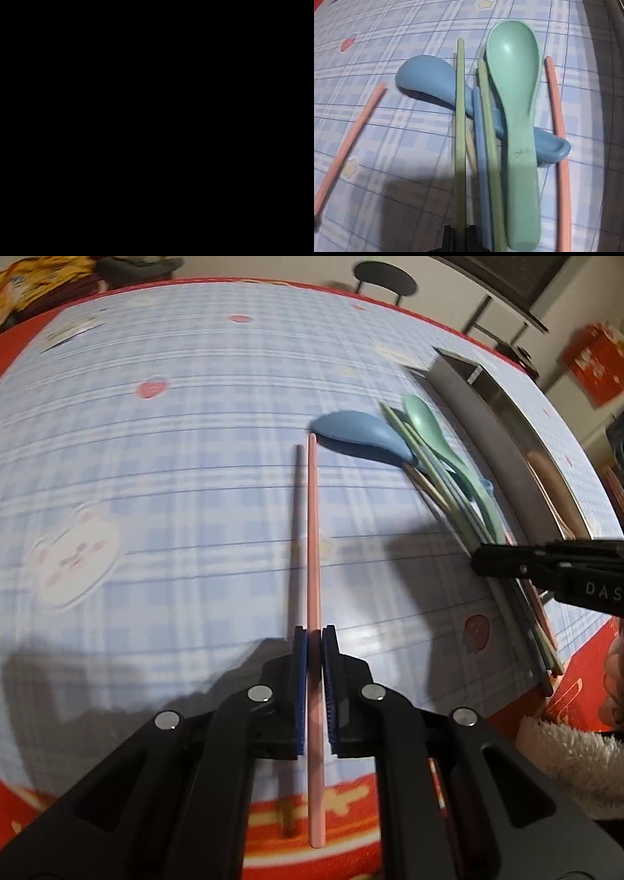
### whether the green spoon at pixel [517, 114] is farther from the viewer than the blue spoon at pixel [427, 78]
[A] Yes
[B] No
B

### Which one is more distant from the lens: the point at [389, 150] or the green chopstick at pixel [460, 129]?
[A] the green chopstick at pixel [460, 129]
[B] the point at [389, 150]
B

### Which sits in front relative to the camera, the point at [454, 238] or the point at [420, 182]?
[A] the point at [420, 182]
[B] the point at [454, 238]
B

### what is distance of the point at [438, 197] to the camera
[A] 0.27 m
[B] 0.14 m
B

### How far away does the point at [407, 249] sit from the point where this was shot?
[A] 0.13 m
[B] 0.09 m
A

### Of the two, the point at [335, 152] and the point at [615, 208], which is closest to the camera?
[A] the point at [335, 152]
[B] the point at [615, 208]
B

